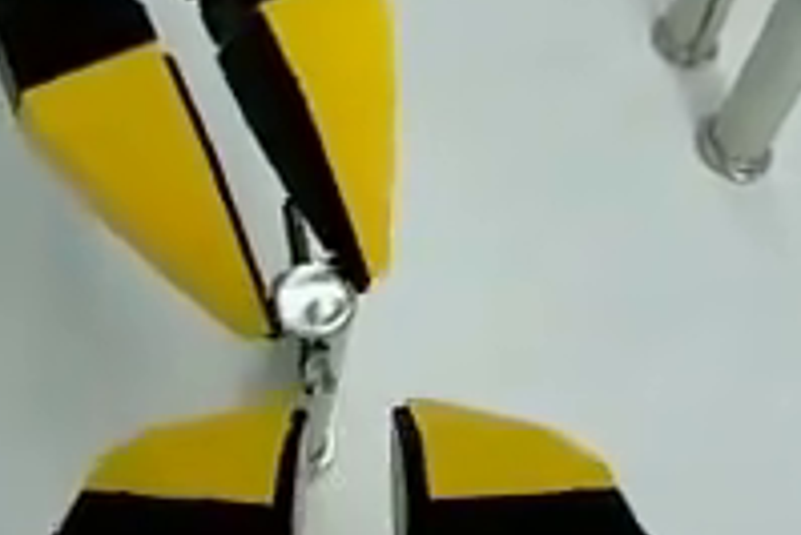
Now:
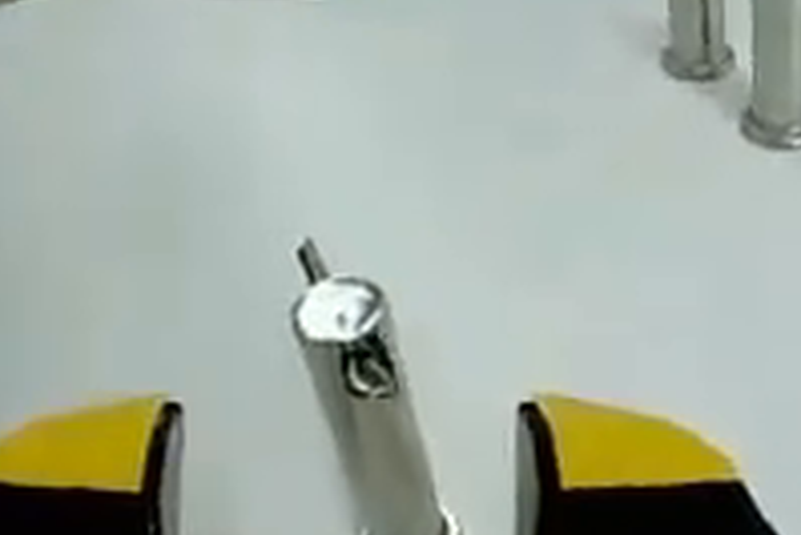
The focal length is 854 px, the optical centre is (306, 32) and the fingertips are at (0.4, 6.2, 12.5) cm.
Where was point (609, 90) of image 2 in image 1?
[597, 46]
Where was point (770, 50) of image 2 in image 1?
[755, 86]
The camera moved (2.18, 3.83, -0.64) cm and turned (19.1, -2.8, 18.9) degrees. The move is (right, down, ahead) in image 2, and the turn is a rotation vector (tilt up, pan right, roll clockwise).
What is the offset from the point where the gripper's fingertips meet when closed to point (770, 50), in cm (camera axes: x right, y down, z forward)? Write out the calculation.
Match in image 1: (755, 86)
Lens distortion: noticeable, but triangulation still works here
Without the rotation = (755, 86) rotated by (-19.1, 2.8, -18.9) degrees = (875, 215)
Parallax in y = 215 - 50 = 165 px
Pixels from centre = 215 - 32 = 183 px
Depth = (focal length * move down - pixels from centre * move ahead) / parallax = (854 * 3.83 - 183 * (-0.64)) / 165 = (3270.82 - (-117.12)) / 165 = 3387.94 / 165 = 20.5 cm
Right of the camera: about 12.4 cm
Down from the camera: about 0.5 cm
From the fingertips = (right, down, depth) - fingertips = (12.4, 0.5, 20.5) - (0.4, 6.2, 12.5) = (12.0, -5.7, 8.0) cm
Between the fingers? no
